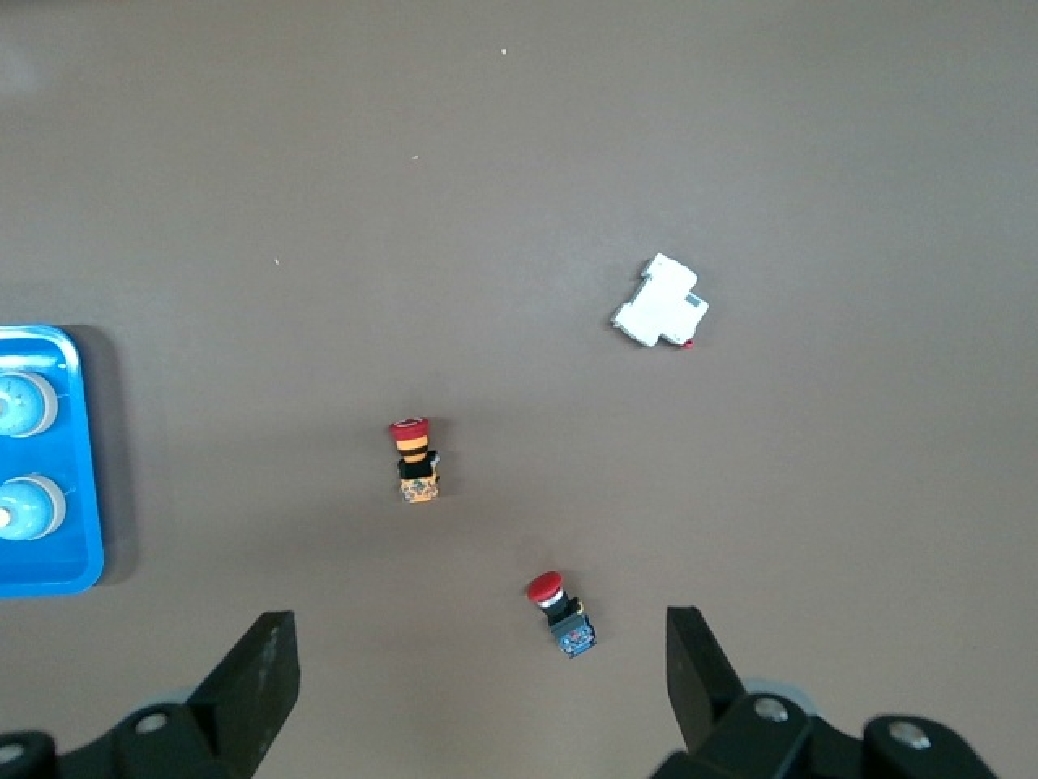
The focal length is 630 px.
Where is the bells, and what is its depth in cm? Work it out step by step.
Position in the image: (23, 404)
Edge pixels: (29, 374), (29, 435)
Span in pixels = 435 - 374 = 61 px
Actual span ~ 5.9 cm
Depth = focal length * actual span / span in pixels = 630 * 5.9 / 61 = 60.9 cm
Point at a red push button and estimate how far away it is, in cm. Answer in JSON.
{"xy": [558, 611], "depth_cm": 61.3}
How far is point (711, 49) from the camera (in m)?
0.582
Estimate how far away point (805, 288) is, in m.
0.604
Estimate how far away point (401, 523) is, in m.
0.631
